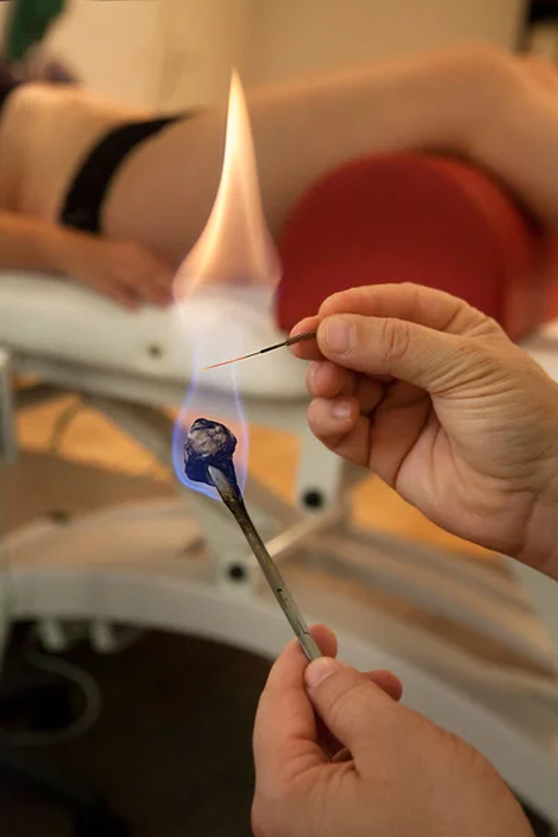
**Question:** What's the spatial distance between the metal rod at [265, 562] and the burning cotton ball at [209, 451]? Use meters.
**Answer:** 0.057 m

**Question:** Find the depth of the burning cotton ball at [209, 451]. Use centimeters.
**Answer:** 51.6 cm

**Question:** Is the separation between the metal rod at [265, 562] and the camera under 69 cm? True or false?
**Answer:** True

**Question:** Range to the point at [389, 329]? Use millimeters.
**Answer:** 586 mm

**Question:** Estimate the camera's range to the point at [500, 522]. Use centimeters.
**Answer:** 72.5 cm

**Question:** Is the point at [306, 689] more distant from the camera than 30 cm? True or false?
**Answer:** True

